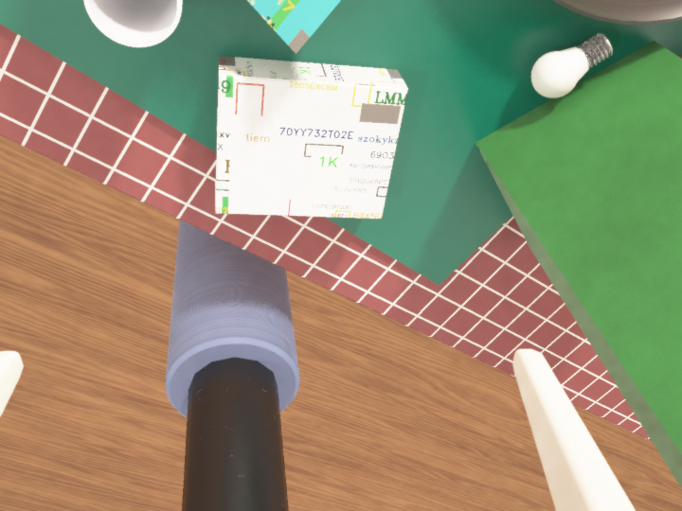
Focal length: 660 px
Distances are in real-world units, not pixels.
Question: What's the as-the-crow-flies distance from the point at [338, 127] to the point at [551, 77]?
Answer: 4.4 inches

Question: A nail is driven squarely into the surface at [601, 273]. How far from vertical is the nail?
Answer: 90°

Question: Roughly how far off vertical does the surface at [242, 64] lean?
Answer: 0°

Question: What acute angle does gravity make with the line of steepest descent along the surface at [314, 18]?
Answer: 48°

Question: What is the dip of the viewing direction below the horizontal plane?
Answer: 52°

